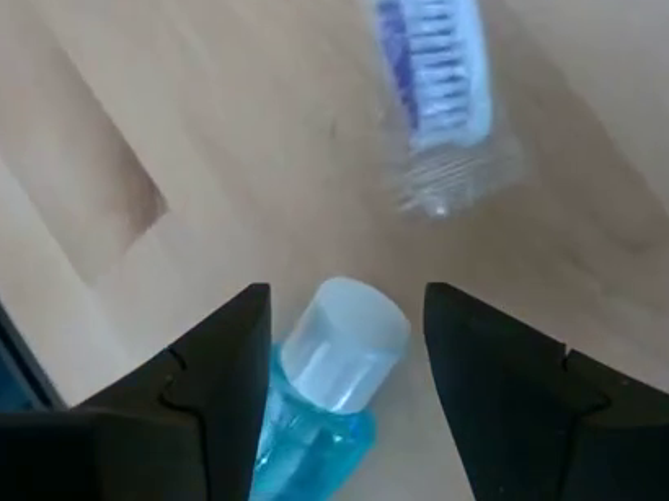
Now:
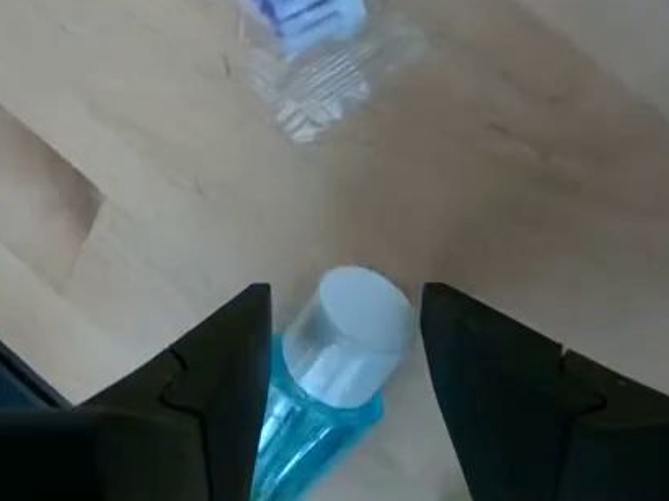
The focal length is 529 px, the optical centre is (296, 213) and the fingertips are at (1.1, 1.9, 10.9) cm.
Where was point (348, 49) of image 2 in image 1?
[465, 156]
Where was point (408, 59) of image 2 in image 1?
[512, 178]
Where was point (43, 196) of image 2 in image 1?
[105, 193]
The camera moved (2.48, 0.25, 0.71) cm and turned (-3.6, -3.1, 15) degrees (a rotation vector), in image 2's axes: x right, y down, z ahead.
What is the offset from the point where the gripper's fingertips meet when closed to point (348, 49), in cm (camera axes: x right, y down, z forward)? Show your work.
Match in image 1: (465, 156)
Lens distortion: small
With the camera's turn undone = (465, 156) rotated by (3.6, 3.1, -15) degrees = (473, 74)
Shift in x = 473 - 348 = 125 px
Pixels from centre = 473 - 296 = 177 px
Depth = (focal length × move right - pixels from centre × move ahead) / shift = (529 × 2.48 - 177 × 0.71) / 125 = (1311.92 - 125.67) / 125 = 1186.25 / 125 = 9.5 cm
Right of the camera = (x - centre x) × depth / focal length = (348 - 296) × 9.5 / 529 = 0.9 cm
Down from the camera = (y - centre y) × depth / focal length = (49 - 213) × 9.5 / 529 = -2.9 cm
Offset = (right, down, depth) - fingertips = (0.9, -2.9, 9.5) - (1.1, 1.9, 10.9) = (-0.2, -4.8, -1.4) cm
Between the fingers? no
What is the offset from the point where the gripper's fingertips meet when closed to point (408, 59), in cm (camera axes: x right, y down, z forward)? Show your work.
Match in image 1: (512, 178)
Lens distortion: small
With the camera's turn undone = (512, 178) rotated by (3.6, 3.1, -15) degrees = (527, 83)
Shift in x = 527 - 408 = 119 px
Pixels from centre = 527 - 296 = 231 px
Depth = (focal length × move right - pixels from centre × move ahead) / shift = (529 × 2.48 - 231 × 0.71) / 119 = (1311.92 - 164.01) / 119 = 1147.91 / 119 = 9.6 cm
Right of the camera = (x - centre x) × depth / focal length = (408 - 296) × 9.6 / 529 = 2.0 cm
Down from the camera = (y - centre y) × depth / focal length = (59 - 213) × 9.6 / 529 = -2.8 cm
Offset = (right, down, depth) - fingertips = (2.0, -2.8, 9.6) - (1.1, 1.9, 10.9) = (0.9, -4.7, -1.3) cm
Between the fingers? no
